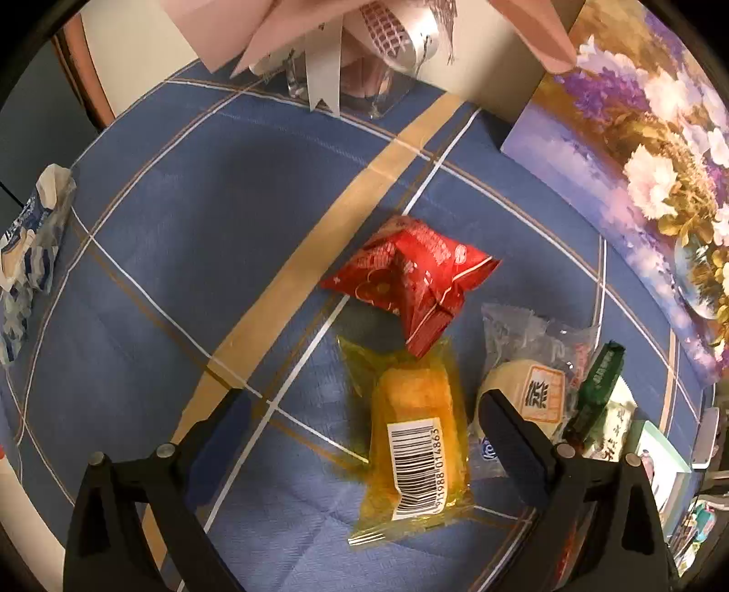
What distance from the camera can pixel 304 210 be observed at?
0.597 feet

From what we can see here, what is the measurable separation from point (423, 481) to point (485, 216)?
19.2 centimetres

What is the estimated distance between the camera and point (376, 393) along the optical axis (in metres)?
0.126

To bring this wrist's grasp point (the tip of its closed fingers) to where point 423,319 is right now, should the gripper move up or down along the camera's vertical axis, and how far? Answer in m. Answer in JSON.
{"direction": "up", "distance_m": 0.031}

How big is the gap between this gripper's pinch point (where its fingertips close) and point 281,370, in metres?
0.051

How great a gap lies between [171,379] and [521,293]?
246 millimetres

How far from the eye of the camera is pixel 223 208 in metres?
0.176

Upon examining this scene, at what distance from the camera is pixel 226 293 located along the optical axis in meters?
0.160

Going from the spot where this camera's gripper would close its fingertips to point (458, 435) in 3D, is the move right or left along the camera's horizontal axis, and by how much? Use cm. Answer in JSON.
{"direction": "right", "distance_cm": 4.5}

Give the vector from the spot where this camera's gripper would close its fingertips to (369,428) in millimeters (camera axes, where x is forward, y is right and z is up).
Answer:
(18, 4, -31)

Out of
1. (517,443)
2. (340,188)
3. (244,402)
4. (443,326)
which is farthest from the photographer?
(340,188)

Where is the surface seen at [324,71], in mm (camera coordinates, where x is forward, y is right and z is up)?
(149, -29, 176)

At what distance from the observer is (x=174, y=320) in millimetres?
150

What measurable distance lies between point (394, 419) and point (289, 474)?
75 millimetres

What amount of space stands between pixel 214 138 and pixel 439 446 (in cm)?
29.2

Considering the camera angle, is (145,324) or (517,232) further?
(517,232)

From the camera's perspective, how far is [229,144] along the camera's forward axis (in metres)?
0.195

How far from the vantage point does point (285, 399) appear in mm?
147

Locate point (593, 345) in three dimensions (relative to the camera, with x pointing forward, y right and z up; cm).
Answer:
(18.1, 19.9, -3.0)

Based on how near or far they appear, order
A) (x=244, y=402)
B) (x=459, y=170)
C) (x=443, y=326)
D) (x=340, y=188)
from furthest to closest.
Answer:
(x=459, y=170) > (x=340, y=188) > (x=443, y=326) > (x=244, y=402)

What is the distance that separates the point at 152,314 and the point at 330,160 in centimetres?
17.4

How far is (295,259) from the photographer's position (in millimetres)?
171

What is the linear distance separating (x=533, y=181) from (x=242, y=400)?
0.994 feet

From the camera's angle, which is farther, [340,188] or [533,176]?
[533,176]

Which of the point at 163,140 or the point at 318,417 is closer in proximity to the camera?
the point at 318,417

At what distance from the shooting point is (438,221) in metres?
0.193

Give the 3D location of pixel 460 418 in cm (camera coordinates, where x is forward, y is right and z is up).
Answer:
(12.4, 4.7, -5.2)
